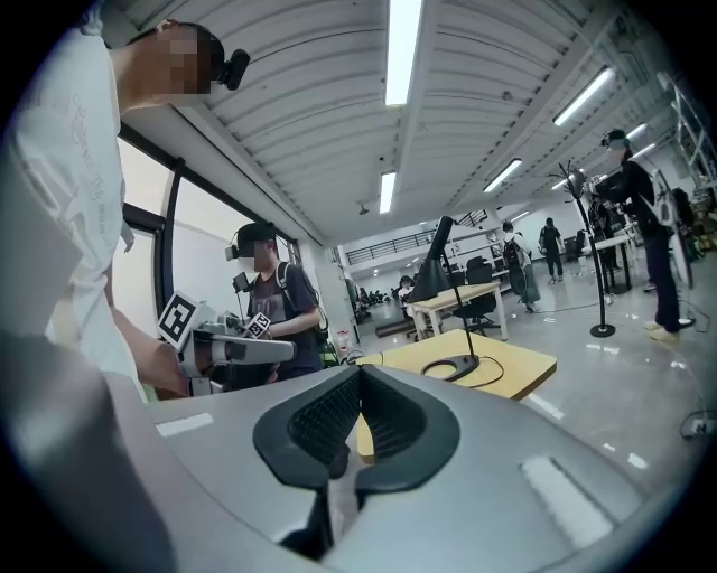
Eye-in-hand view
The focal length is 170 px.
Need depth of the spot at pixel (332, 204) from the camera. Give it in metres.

Approximately 3.009 m.

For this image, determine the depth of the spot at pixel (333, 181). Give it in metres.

About 2.406 m.

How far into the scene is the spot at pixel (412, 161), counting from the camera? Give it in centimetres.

It's 232.0 cm away.

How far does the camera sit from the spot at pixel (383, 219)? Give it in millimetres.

The camera is 4258 mm from the spot at pixel (383, 219).

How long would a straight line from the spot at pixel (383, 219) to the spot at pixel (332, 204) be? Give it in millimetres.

~1701 mm

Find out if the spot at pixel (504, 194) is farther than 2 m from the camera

yes

